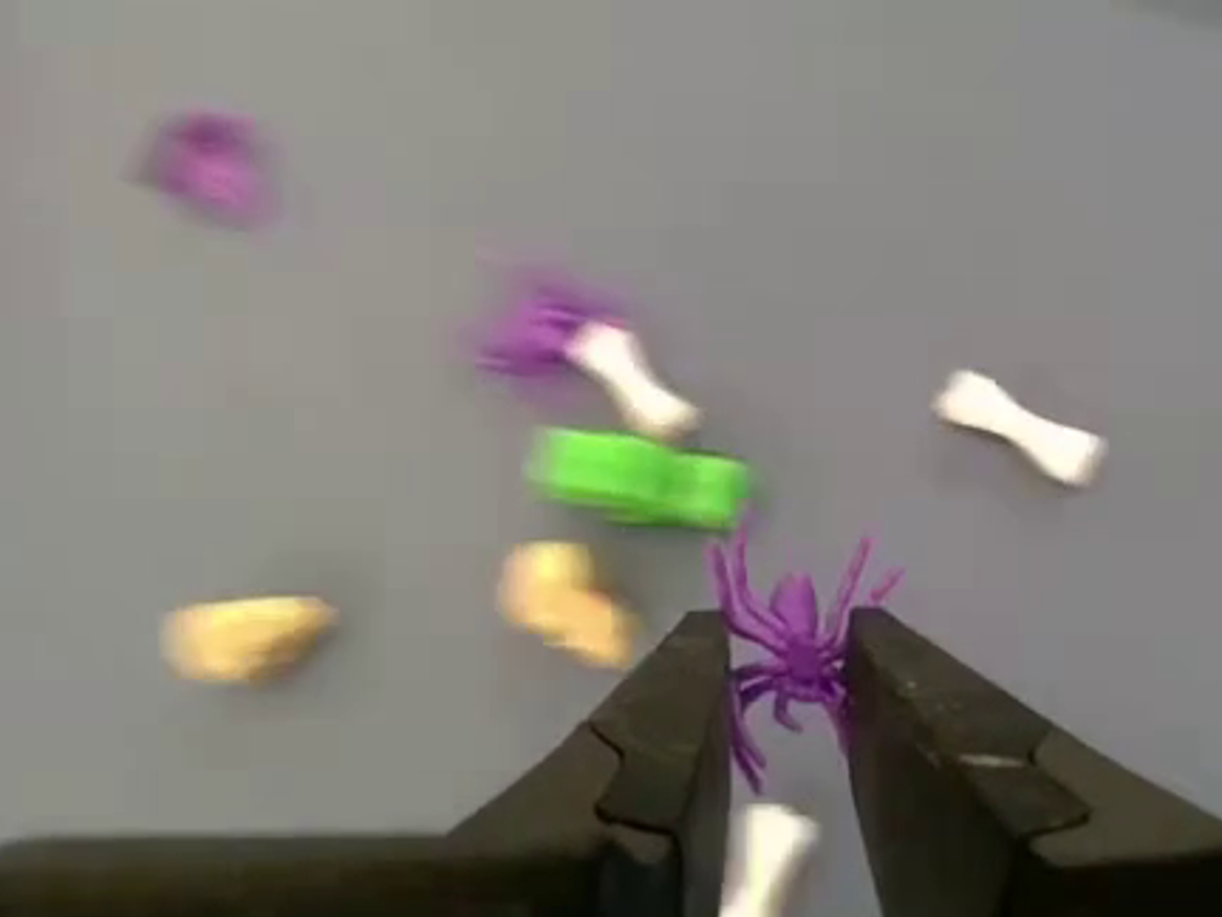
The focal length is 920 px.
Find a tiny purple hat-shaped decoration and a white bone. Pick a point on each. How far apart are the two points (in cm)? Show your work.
Tiny purple hat-shaped decoration: at (207, 159), depth ≈ 21.2 cm
White bone: at (974, 406), depth ≈ 15.8 cm
Offset in the image plane ≈ 17.3 cm
Depth offset = 21.2 - 15.8 = 5.4 cm
Total distance = √(offset in the image plane² + depth offset²) = √(17.3² + 5.4²) = 18.1 cm
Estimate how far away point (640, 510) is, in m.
0.161
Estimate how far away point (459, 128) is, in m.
0.200
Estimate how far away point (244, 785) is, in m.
0.170
